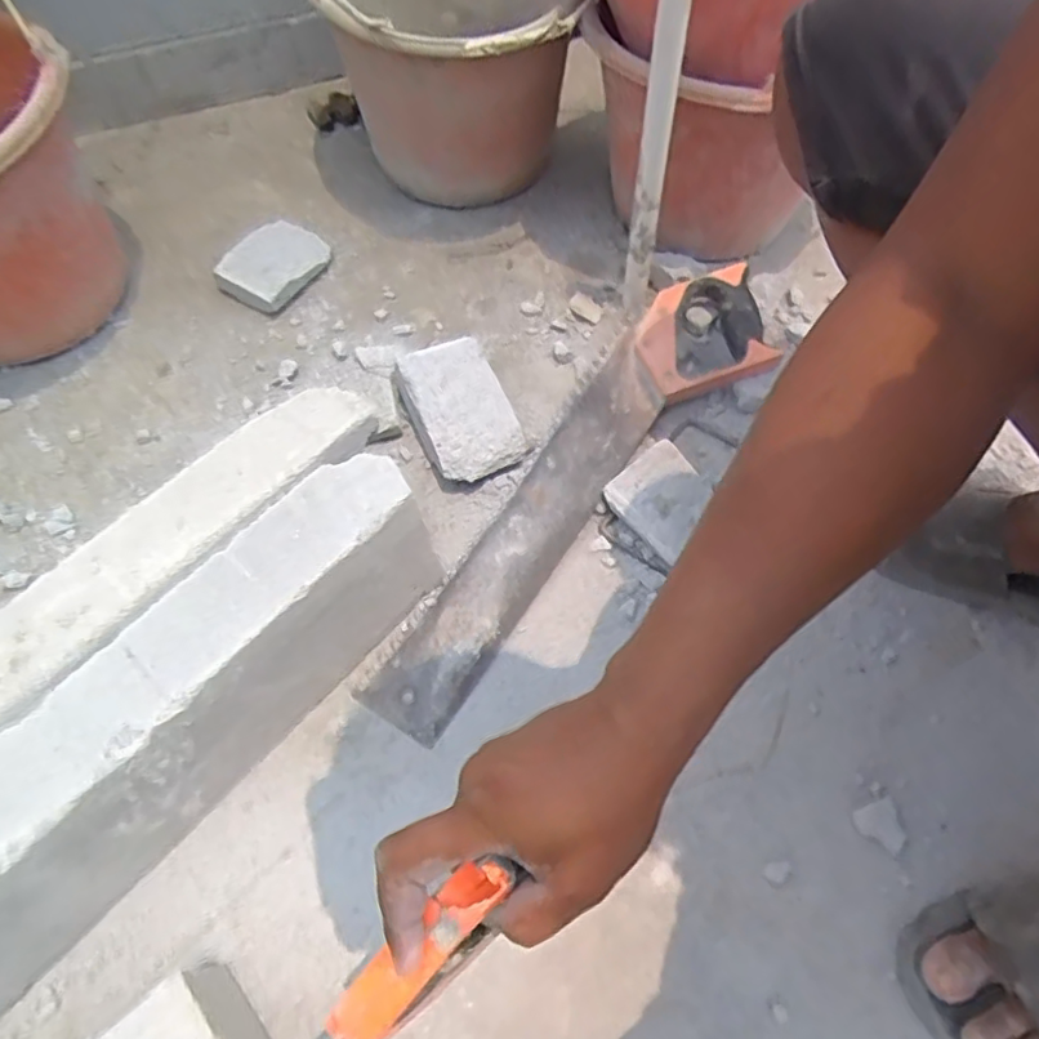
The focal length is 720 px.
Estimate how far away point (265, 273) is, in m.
0.708
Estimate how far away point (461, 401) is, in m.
0.601
